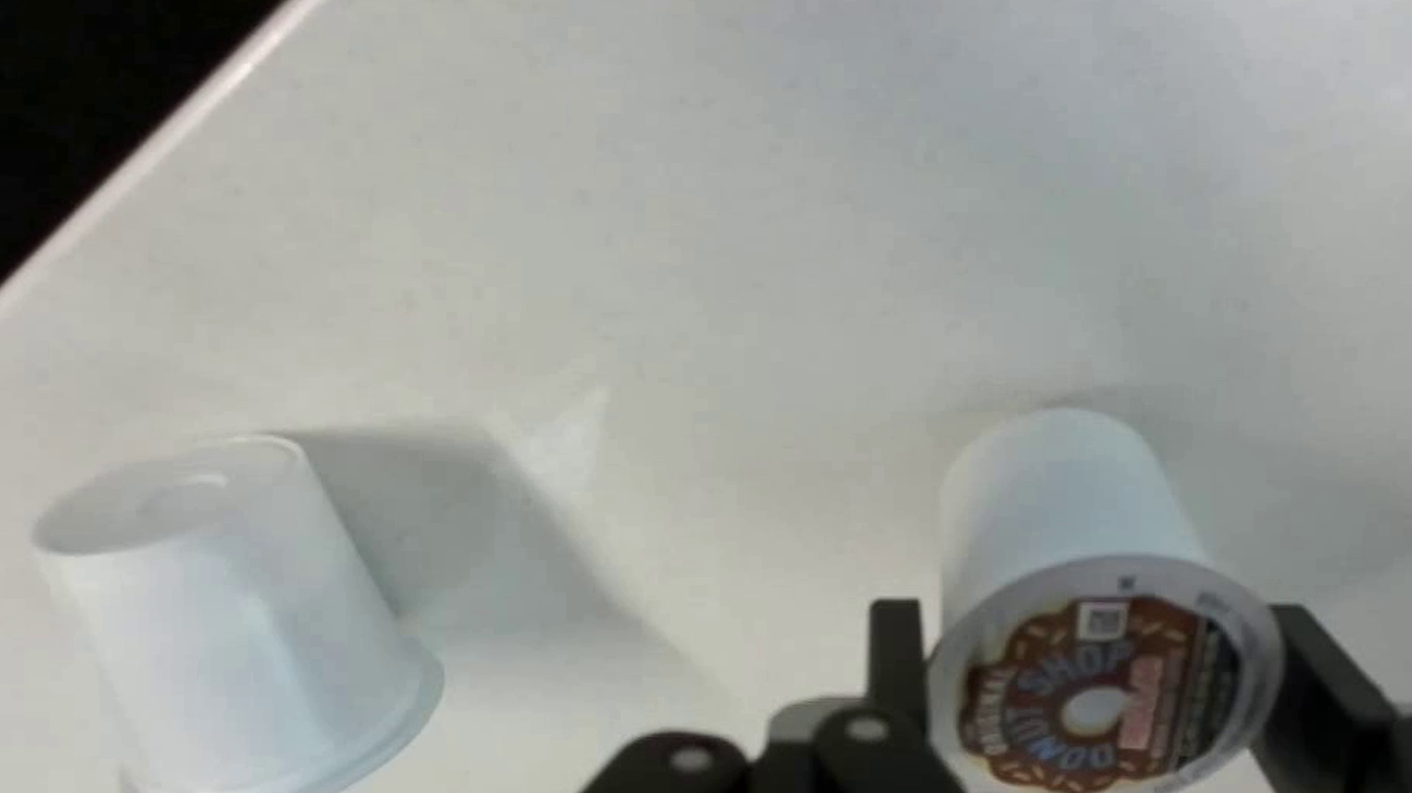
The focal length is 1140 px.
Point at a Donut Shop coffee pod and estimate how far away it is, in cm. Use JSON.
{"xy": [1107, 661], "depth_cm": 15.3}
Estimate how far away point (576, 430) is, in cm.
17.8
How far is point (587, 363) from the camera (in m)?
0.171
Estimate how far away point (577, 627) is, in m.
0.206
